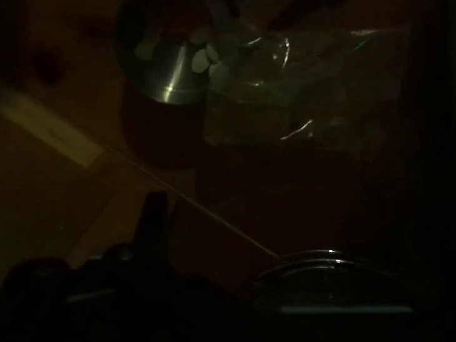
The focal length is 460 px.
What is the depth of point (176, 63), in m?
0.334
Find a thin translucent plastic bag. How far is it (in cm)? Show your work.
Pixel: (306, 85)
Edges: (210, 78), (398, 93)
Apparent span = sqrt((398 - 210)**2 + (93 - 78)**2) = 189 px
Actual span ~ 13.3 cm
Distance = focal length * actual span / apparent span = 460 * 13.3 / 189 = 32.4 cm
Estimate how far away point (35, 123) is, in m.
0.354
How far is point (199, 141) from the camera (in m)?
0.366
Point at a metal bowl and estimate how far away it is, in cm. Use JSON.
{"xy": [164, 77], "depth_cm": 33.3}
